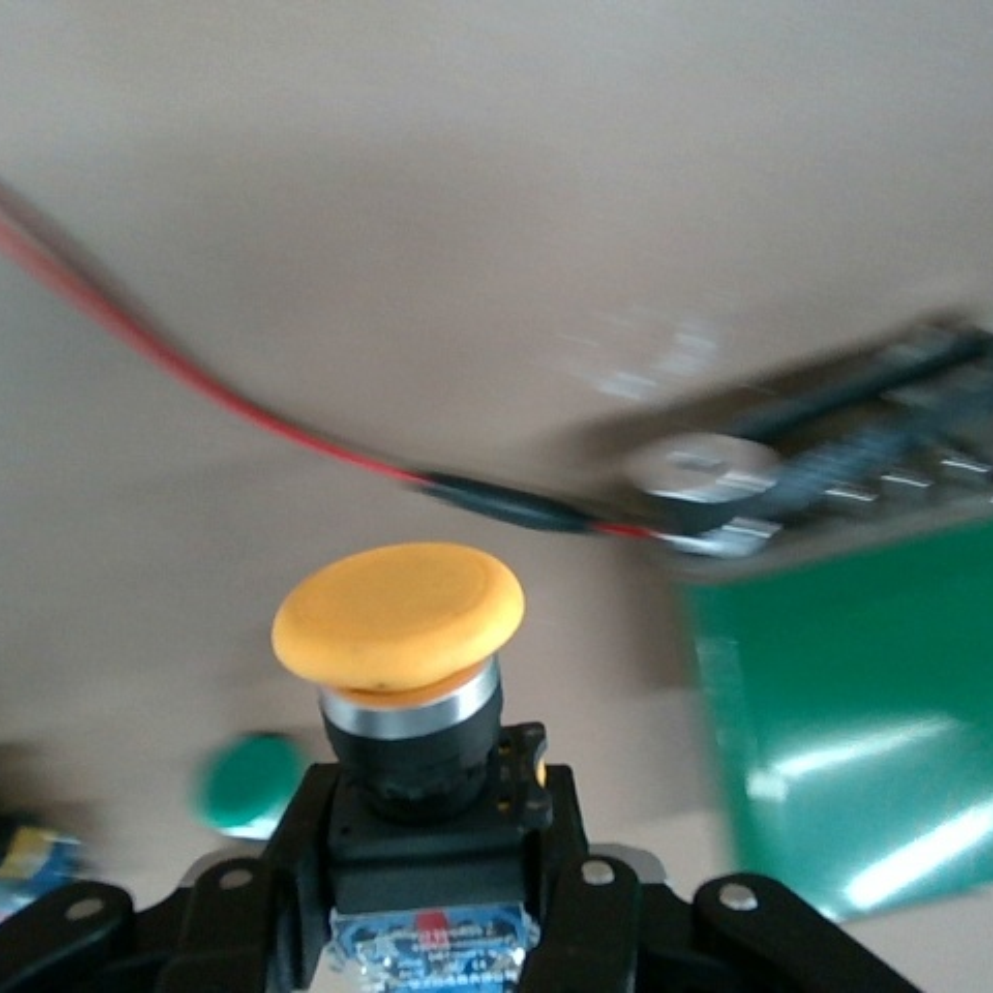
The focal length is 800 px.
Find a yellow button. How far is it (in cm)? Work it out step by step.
Pixel: (394, 619)
Endpoints: (276, 618), (520, 618)
Apparent span = 520 - 276 = 244 px
True span ≈ 3.8 cm
Distance from the camera = focal length · true span / apparent span = 800 · 3.8 / 244 = 12.5 cm
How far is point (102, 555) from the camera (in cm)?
25.6
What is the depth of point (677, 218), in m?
0.22
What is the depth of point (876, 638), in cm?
21.0
